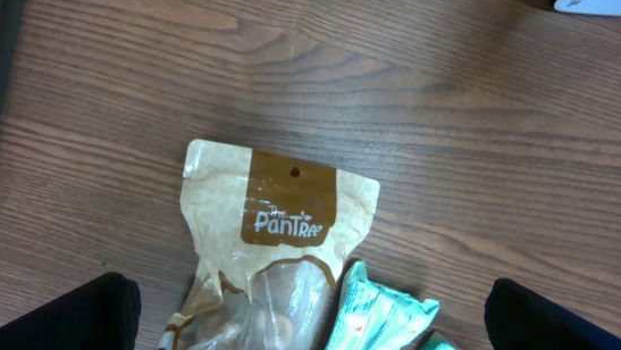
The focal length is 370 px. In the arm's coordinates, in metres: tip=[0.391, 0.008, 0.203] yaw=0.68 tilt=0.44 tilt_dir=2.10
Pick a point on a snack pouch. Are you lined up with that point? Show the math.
Snack pouch: at (278, 210)
Going straight down, the gripper lands at: (290, 209)
Offset right in the image ≈ -0.008 m
Offset up in the image ≈ 0.000 m
Image right, in the arm's axes = (cos(yaw), sin(yaw)) = (cos(0.68), sin(0.68)) = (0.778, 0.629)
Image up, in the arm's axes = (-sin(yaw), cos(yaw)) = (-0.629, 0.778)
Move = offset right × image right + offset up × image up = -0.008 × (0.778, 0.629) + 0.000 × (-0.629, 0.778) = (-0.006, -0.005) m
Goal = tip + move = (0.391, 0.008) + (-0.006, -0.005) = (0.385, 0.003) m
Distance to move = √((-0.006)² + (-0.005)²) = 0.008 m
Lined up (within 0.02 m)? 0.008 < 0.02, so yes
